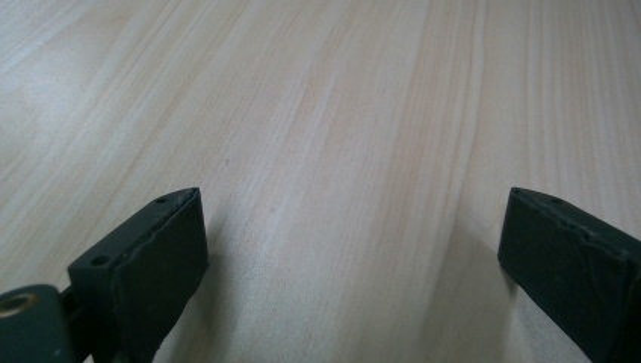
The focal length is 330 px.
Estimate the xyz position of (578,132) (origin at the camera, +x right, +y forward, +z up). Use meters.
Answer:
(0.101, 0.127, 0.019)

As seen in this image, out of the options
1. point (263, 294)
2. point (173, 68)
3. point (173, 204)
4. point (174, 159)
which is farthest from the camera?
point (173, 68)

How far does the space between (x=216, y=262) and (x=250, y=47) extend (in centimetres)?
9.5

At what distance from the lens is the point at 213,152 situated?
4.71 inches

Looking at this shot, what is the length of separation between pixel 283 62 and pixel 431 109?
65 mm

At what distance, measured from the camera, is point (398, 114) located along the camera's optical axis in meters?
0.130

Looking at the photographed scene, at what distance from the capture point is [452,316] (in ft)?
0.312

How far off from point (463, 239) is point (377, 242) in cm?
2.8

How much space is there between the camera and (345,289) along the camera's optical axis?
0.323ft

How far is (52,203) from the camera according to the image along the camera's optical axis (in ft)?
0.359

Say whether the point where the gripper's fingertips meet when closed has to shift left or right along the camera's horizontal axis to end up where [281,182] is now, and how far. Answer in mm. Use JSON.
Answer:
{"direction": "left", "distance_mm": 23}

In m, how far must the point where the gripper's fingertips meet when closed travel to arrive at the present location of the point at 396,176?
0.020

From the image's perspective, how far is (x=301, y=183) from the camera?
0.115 metres

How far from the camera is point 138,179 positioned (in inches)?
4.49

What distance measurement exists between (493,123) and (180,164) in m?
0.120

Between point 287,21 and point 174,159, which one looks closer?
point 174,159

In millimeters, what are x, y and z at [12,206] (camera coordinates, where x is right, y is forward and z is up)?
(-103, 108, -8)

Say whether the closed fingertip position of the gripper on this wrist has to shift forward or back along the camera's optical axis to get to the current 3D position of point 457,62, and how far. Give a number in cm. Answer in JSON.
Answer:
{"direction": "forward", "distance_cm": 3.0}

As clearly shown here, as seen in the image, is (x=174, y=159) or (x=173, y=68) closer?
(x=174, y=159)

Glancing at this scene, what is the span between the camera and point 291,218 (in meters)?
0.109

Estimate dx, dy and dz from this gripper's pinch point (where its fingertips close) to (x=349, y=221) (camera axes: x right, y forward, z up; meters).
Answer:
(0.000, -0.005, -0.006)

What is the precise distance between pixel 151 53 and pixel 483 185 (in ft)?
0.477

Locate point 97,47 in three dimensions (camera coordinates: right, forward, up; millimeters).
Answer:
(-98, 143, 59)

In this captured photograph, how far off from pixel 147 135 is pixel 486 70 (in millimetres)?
142

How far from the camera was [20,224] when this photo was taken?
0.106m

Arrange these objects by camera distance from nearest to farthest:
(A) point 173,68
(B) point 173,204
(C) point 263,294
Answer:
(B) point 173,204 < (C) point 263,294 < (A) point 173,68
